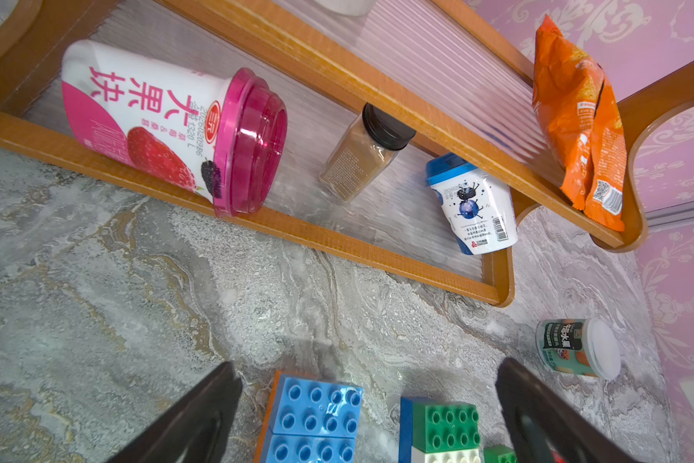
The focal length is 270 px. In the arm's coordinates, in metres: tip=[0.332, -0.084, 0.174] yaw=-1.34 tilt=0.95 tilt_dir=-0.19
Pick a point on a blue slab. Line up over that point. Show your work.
Blue slab: pixel (312, 416)
Going straight down, the gripper lands at: (274, 348)
Error right in the image ≈ 0.022 m
Error up in the image ≈ -0.040 m
Image right, in the arm's axes = (cos(yaw), sin(yaw)) = (cos(-1.34), sin(-1.34)) = (0.229, -0.973)
Image up, in the arm's axes = (-sin(yaw), cos(yaw)) = (0.973, 0.229)
Move = error right * image right + error up * image up = 0.022 * (0.229, -0.973) + (-0.040) * (0.973, 0.229) = (-0.034, -0.031) m
Goal = tip + move = (0.332, -0.084) + (-0.034, -0.031) = (0.298, -0.115) m
Distance to move = sqrt((-0.034)^2 + (-0.031)^2) = 0.046 m
Lined up before moving (within 0.02 m)? 0.046 >= 0.02, so no
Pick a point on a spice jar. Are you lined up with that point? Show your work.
Spice jar: pixel (362, 160)
Going straight down, the gripper lands at: (274, 348)
Error right in the image ≈ 0.036 m
Error up in the image ≈ 0.134 m
Image right, in the arm's axes = (cos(yaw), sin(yaw)) = (cos(-1.34), sin(-1.34)) = (0.229, -0.973)
Image up, in the arm's axes = (-sin(yaw), cos(yaw)) = (0.973, 0.229)
Move = error right * image right + error up * image up = 0.036 * (0.229, -0.973) + 0.134 * (0.973, 0.229) = (0.139, -0.004) m
Goal = tip + move = (0.332, -0.084) + (0.139, -0.004) = (0.471, -0.088) m
Distance to move = sqrt(0.139^2 + (-0.004)^2) = 0.139 m
Lined up (within 0.02 m)? 0.139 >= 0.02, so no
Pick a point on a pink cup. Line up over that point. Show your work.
Pink cup: pixel (156, 121)
Going straight down, the gripper lands at: (274, 348)
Error right in the image ≈ -0.099 m
Error up in the image ≈ 0.121 m
Image right, in the arm's axes = (cos(yaw), sin(yaw)) = (cos(-1.34), sin(-1.34)) = (0.229, -0.973)
Image up, in the arm's axes = (-sin(yaw), cos(yaw)) = (0.973, 0.229)
Move = error right * image right + error up * image up = -0.099 * (0.229, -0.973) + 0.121 * (0.973, 0.229) = (0.095, 0.124) m
Goal = tip + move = (0.332, -0.084) + (0.095, 0.124) = (0.427, 0.040) m
Distance to move = sqrt(0.095^2 + 0.124^2) = 0.156 m
Lined up before moving (within 0.02 m)? 0.156 >= 0.02, so no
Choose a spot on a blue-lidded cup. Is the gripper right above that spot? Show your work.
Blue-lidded cup: pixel (473, 208)
Going straight down, the gripper lands at: (274, 348)
Error right in the image ≈ 0.183 m
Error up in the image ≈ 0.132 m
Image right, in the arm's axes = (cos(yaw), sin(yaw)) = (cos(-1.34), sin(-1.34)) = (0.229, -0.973)
Image up, in the arm's axes = (-sin(yaw), cos(yaw)) = (0.973, 0.229)
Move = error right * image right + error up * image up = 0.183 * (0.229, -0.973) + 0.132 * (0.973, 0.229) = (0.170, -0.148) m
Goal = tip + move = (0.332, -0.084) + (0.170, -0.148) = (0.502, -0.232) m
Distance to move = sqrt(0.170^2 + (-0.148)^2) = 0.225 m
Lined up (within 0.02 m)? 0.225 >= 0.02, so no
